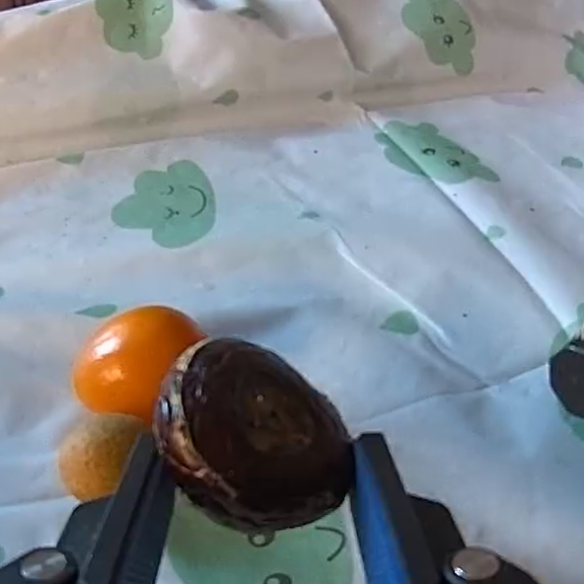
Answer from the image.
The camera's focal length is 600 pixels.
1. Is the dark brown fruit at 257,449 narrow enough for a parallel gripper with a 20 mm stroke?
No.
2. If the camera stays put, does the small tan round fruit at 93,453 need to go right or left to end up horizontally centred?
right
3. Keeping the dark brown fruit at 257,449 where it is, which way must the small tan round fruit at 93,453 be moved to reach it, right or left?
right
4. The orange fruit at 120,369 doesn't move. Which way, right or left, does the dark brown fruit at 257,449 need to travel in the image to reach it?
left
5. If a person carried the orange fruit at 120,369 to the dark brown fruit at 257,449, would they be moving it farther from the camera or closer to the camera?
closer
